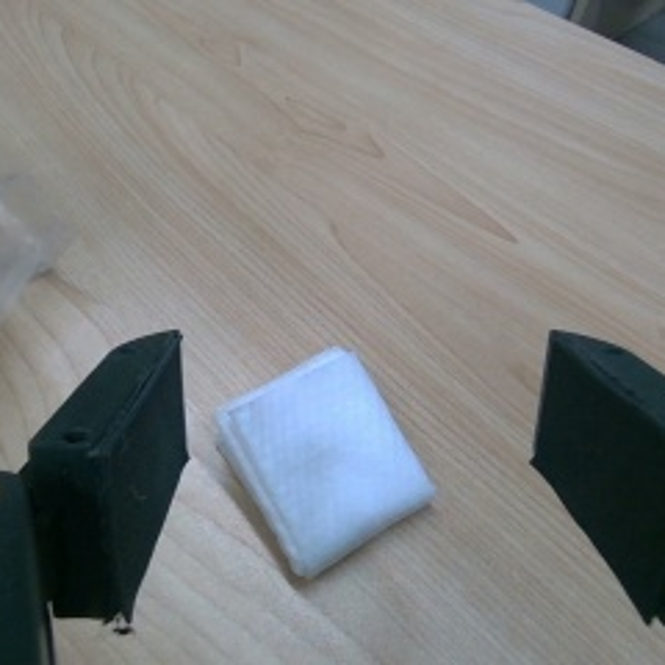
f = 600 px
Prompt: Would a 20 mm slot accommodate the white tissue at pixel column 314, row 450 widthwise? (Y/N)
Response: N

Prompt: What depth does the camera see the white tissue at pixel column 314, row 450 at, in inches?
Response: 6.5 in

